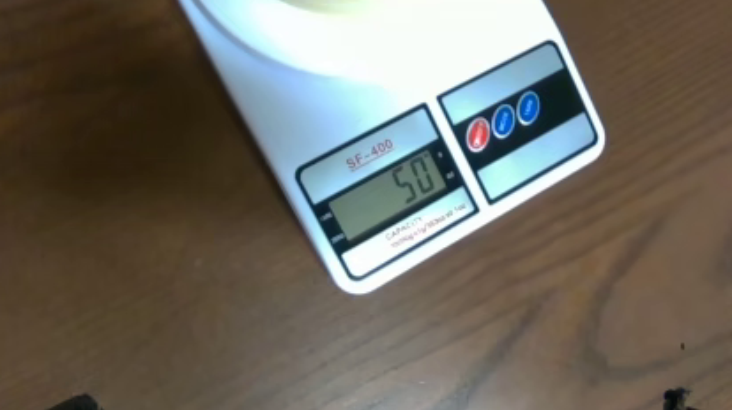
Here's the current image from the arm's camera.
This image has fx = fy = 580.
Q1. How long is it, the display, in mm? Digits only.
A1. 51

Q2. Before I do anything, I need to know how wide the display is. (in mm) Digits only.
A2. 19

Q3. Camera-to-scale range, in mm? Digits only.
A3. 255

